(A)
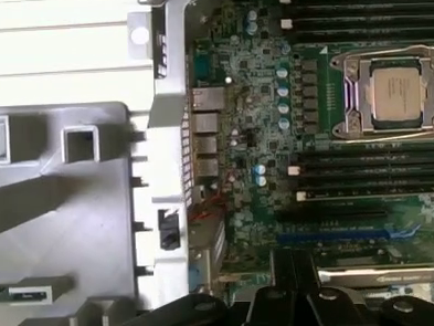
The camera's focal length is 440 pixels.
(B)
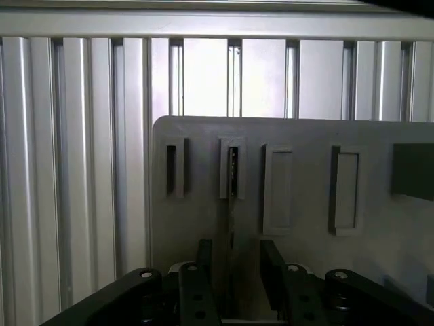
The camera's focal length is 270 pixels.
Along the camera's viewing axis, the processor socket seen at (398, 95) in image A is 334 mm out.
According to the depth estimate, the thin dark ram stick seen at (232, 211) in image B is 175 mm from the camera.
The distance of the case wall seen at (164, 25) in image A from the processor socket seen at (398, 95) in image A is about 206 mm.
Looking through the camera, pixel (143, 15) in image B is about 179 mm away.
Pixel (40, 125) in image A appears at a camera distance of 389 mm.
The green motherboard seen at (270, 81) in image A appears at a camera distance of 350 mm.
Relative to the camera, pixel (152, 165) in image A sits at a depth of 212 mm.
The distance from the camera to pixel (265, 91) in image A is 351 mm.
